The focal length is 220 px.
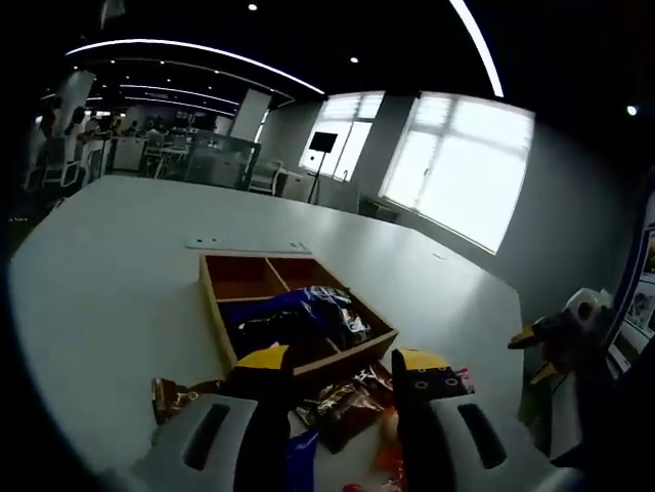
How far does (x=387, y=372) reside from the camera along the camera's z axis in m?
0.222

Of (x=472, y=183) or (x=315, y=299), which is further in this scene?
(x=472, y=183)

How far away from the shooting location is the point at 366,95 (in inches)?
121.57

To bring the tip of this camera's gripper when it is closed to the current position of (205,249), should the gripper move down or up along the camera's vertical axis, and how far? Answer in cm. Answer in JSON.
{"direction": "up", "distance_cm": 5.0}

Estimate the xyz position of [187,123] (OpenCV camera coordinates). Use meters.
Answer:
(-3.836, -3.173, 3.703)

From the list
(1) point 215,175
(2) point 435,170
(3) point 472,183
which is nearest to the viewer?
(1) point 215,175

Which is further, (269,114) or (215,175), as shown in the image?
(269,114)

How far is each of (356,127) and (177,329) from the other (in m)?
3.795

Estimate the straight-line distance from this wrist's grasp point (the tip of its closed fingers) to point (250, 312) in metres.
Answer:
0.108

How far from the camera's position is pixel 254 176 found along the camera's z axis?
2817 millimetres

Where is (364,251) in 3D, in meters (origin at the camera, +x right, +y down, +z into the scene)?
(0.081, 0.007, 0.696)

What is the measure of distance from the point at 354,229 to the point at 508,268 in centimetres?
179.8

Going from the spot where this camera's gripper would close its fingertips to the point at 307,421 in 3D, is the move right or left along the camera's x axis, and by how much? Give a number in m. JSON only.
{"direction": "left", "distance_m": 0.026}

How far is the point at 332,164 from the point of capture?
3.612 meters

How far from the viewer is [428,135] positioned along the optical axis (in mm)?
2384

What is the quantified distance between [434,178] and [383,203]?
784mm

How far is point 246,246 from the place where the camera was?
42.3 centimetres

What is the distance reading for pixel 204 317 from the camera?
210 millimetres

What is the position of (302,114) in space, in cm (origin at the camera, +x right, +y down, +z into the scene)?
(-88.0, -317.8, 430.0)

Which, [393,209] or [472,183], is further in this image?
[393,209]

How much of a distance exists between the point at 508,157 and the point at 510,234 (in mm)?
866

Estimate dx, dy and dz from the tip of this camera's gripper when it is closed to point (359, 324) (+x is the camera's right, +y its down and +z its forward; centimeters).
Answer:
(2.7, 4.1, 12.8)

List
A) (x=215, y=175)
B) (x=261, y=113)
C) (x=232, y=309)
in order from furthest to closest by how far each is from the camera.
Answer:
(x=261, y=113), (x=215, y=175), (x=232, y=309)

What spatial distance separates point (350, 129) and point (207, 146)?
9.737ft

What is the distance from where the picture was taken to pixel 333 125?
3.665 meters

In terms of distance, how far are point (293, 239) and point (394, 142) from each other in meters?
2.725

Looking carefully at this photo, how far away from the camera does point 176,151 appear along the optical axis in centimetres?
245.7
